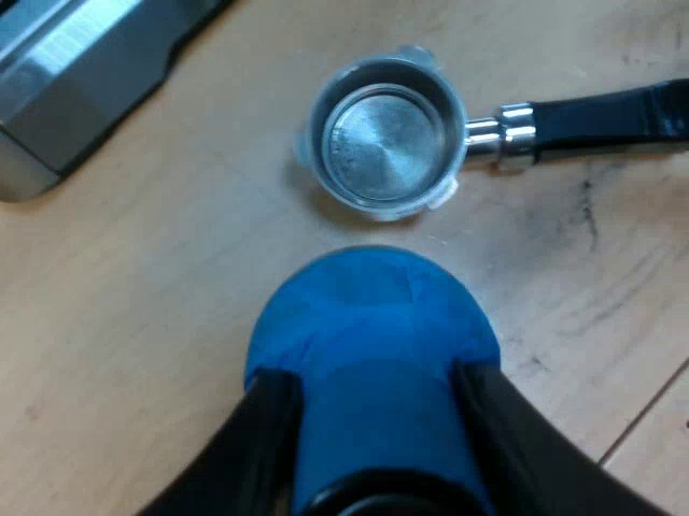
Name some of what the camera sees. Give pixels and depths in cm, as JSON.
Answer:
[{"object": "blue tamper", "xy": [371, 312], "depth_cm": 11.3}, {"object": "holder", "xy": [381, 134], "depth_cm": 25.9}, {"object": "espresso machine", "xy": [75, 75], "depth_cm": 23.1}]

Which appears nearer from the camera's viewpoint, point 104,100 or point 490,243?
point 104,100

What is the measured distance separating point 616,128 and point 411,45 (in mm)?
93

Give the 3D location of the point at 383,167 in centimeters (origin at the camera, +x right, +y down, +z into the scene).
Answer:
(1.2, -4.3, 25.9)

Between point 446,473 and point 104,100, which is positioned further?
point 104,100

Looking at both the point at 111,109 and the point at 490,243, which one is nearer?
the point at 111,109

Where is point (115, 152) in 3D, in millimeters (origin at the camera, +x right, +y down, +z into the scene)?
(-99, -51, 275)

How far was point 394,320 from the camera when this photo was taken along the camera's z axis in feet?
0.37

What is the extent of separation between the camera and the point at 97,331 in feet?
0.86

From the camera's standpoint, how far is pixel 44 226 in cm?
26.9

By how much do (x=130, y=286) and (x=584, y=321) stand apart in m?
0.19

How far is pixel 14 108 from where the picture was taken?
222 mm

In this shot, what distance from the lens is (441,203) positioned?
0.908 ft

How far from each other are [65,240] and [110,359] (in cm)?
5.3

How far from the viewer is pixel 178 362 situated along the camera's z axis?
0.26 metres

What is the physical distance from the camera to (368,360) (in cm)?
10.1

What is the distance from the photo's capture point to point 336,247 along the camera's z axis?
10.76 inches

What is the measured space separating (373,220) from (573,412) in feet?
0.37
